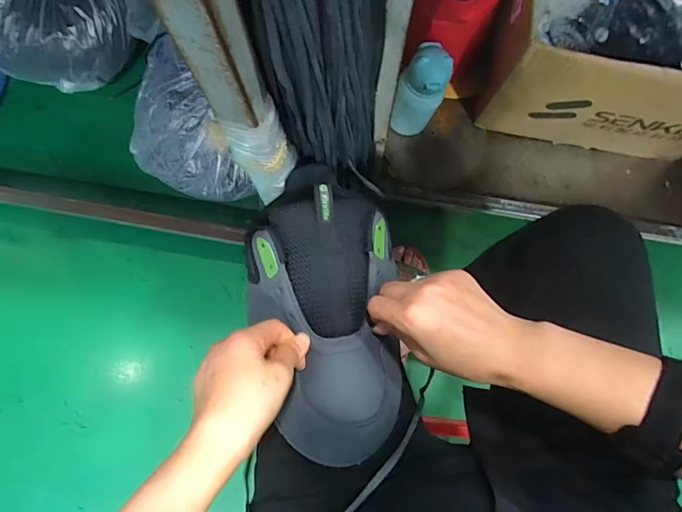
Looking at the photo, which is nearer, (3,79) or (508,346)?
(508,346)

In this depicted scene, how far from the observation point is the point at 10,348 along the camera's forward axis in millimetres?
874

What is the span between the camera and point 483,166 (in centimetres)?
80.1

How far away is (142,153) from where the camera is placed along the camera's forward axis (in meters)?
0.840

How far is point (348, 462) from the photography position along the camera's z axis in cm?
35.2

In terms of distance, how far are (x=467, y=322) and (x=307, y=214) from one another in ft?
0.529

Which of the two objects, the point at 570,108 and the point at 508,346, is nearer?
the point at 508,346

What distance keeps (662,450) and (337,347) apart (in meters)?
0.229

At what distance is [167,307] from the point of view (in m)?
0.877

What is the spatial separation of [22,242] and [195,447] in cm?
88.2

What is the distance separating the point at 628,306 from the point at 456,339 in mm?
256

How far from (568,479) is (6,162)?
3.954 feet

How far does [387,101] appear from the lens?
0.471 meters

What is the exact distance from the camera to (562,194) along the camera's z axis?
0.809 metres

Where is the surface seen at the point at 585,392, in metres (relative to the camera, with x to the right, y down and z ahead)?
(0.159, 0.089, 0.275)

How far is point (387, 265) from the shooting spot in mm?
390

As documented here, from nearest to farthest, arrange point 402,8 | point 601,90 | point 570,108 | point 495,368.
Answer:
1. point 495,368
2. point 402,8
3. point 601,90
4. point 570,108

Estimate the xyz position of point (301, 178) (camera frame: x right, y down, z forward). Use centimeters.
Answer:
(-3.9, -7.5, 41.0)

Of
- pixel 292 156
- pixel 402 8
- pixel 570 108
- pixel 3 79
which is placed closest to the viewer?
pixel 402 8

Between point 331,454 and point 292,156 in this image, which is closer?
point 331,454

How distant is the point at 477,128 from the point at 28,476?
110.6 cm

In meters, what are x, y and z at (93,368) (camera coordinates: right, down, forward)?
(-0.500, 0.227, 0.849)

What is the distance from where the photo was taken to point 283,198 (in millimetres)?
429
